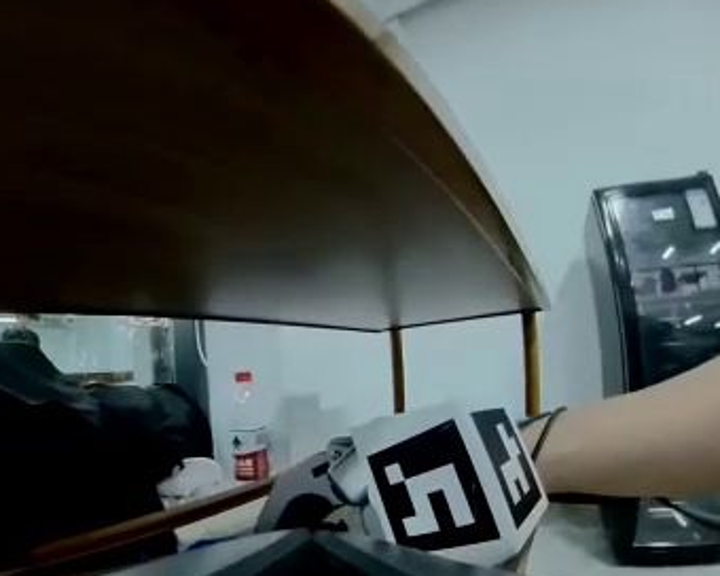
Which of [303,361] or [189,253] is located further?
[303,361]

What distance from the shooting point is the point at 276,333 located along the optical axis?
1.750ft

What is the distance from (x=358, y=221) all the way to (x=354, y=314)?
0.260 m

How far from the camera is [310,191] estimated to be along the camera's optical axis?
11.0 centimetres

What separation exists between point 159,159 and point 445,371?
4.168ft

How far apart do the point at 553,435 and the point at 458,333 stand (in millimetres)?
1114

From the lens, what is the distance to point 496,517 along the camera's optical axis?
9.5cm

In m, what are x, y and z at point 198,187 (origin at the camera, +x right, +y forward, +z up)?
(-0.049, 0.095, 0.034)

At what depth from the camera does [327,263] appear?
192 mm

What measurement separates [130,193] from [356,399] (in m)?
0.680

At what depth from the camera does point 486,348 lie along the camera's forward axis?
120.4 cm

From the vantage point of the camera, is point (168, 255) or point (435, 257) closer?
point (168, 255)

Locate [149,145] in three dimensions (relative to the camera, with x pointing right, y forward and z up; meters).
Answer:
(-0.050, 0.071, 0.039)

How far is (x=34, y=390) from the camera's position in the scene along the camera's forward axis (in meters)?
0.217

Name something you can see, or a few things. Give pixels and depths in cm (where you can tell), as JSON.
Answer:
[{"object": "small bottle", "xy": [248, 454], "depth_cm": 45.4}, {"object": "black cabinet", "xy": [674, 350]}]

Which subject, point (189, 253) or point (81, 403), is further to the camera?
point (81, 403)

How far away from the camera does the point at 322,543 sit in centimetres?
7.6

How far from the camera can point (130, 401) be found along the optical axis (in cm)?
35.5
